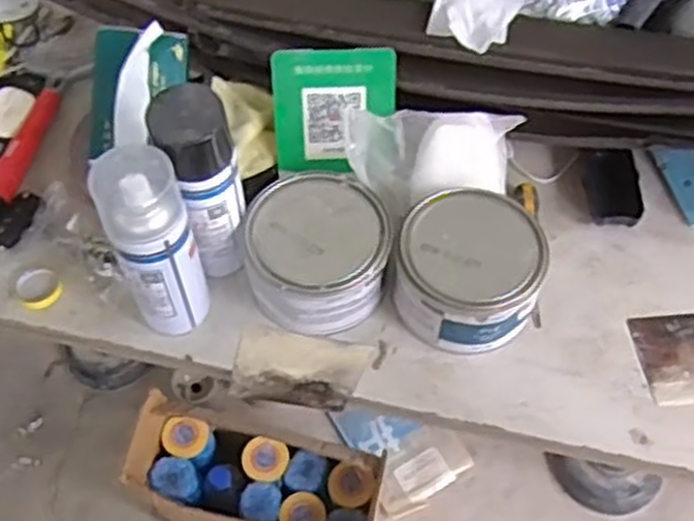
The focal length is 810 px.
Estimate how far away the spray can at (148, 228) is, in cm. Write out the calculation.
Edge pixels: (119, 146), (182, 335)
True span ≈ 16.6 cm
Span in pixels = √((182 - 119)² + (335 - 146)²) = 199 px
Distance from the camera = focal length · true span / span in pixels = 810 · 16.6 / 199 = 67.6 cm
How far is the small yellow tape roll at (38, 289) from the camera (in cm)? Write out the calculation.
Edge pixels: (14, 288), (62, 288)
True span ≈ 4.6 cm
Span in pixels = 62 - 14 = 48 px
Distance from the camera = focal length · true span / span in pixels = 810 · 4.6 / 48 = 77.6 cm
